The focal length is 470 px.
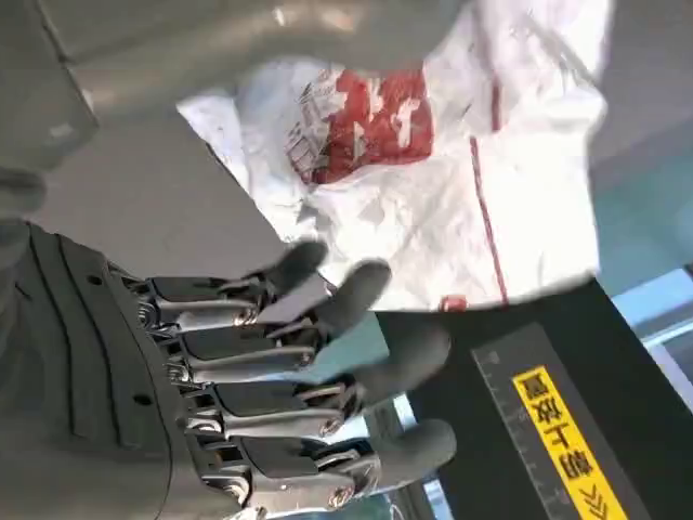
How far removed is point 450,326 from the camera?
362 millimetres

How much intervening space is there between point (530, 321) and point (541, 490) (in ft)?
0.368

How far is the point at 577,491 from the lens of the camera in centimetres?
28.7

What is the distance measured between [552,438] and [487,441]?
0.137 feet

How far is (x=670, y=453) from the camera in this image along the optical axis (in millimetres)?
276

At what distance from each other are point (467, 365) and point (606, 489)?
0.112m

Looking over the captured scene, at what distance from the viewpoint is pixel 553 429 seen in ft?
1.004

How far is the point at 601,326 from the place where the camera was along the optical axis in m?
0.319

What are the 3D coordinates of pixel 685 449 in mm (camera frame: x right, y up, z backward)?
(201, -112, -274)

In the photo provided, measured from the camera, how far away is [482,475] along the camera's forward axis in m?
0.312

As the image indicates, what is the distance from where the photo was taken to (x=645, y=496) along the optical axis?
27.2 cm

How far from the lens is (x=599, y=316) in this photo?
1.058 ft

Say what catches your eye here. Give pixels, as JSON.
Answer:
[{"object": "parcel", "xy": [428, 183]}]

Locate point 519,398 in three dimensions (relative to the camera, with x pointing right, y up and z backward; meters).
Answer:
(0.119, -0.096, -0.323)
